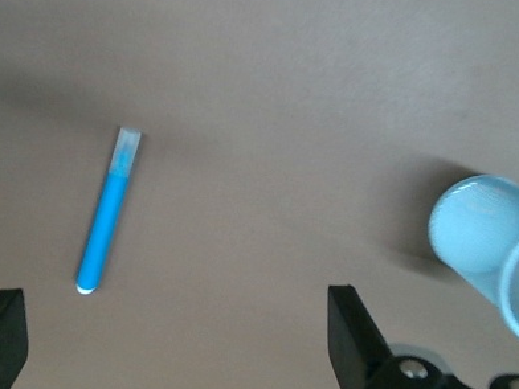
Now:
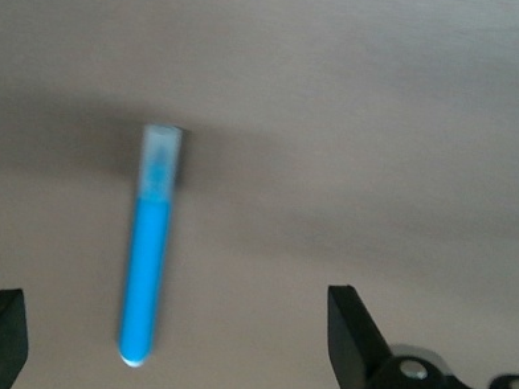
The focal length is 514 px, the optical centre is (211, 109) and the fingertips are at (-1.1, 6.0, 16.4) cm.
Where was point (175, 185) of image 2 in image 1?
[133, 166]
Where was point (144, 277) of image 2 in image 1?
[103, 225]
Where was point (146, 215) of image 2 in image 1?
[111, 184]
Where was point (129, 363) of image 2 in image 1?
[81, 290]
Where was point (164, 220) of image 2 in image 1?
[123, 189]
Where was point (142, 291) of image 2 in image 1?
[100, 235]
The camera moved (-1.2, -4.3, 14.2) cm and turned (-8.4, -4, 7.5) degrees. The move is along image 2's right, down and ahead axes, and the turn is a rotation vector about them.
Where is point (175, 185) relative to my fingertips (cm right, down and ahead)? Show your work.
In image 1: (133, 166)
Lens distortion: small
With the camera's turn undone = (133, 166) rotated by (8.4, 4, -7.5) degrees = (173, 98)
Disparity in y = 98 − 185 = -87 px
Pixels from centre = 98 − 109 = -11 px
Depth = (focal length × move down − pixels from centre × move ahead) ÷ disparity = (514 × (-4.3) − (-11) × 14.2) ÷ (-87) = (-2210.2 − (-156.2)) ÷ (-87) = -2054 ÷ (-87) = 23.6 cm
Right of the camera = (x − centre x) × depth ÷ focal length = (175 − 211) × 23.6 ÷ 514 = -1.7 cm
Down from the camera = (y − centre y) × depth ÷ focal length = (185 − 109) × 23.6 ÷ 514 = 3.5 cm
Offset = (right, down, depth) − fingertips = (-1.7, 3.5, 23.6) − (-1.1, 6.0, 16.4) = (-0.6, -2.5, 7.2) cm
Would closing now pinch that exact spot? no
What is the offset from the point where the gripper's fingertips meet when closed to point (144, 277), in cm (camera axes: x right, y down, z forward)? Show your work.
In image 1: (103, 225)
Lens distortion: small
With the camera's turn undone = (103, 225) rotated by (8.4, 4, -7.5) degrees = (153, 157)
Disparity in y = 157 − 277 = -120 px
Pixels from centre = 157 − 109 = 48 px
Depth = (focal length × move down − pixels from centre × move ahead) ÷ disparity = (514 × (-4.3) − 48 × 14.2) ÷ (-120) = (-2210.2 − 681.6) ÷ (-120) = -2891.8 ÷ (-120) = 24.1 cm
Right of the camera = (x − centre x) × depth ÷ focal length = (144 − 211) × 24.1 ÷ 514 = -3.1 cm
Down from the camera = (y − centre y) × depth ÷ focal length = (277 − 109) × 24.1 ÷ 514 = 7.9 cm
Offset = (right, down, depth) − fingertips = (-3.1, 7.9, 24.1) − (-1.1, 6.0, 16.4) = (-2.0, 1.9, 7.7) cm
Would closing now pinch that exact spot? no
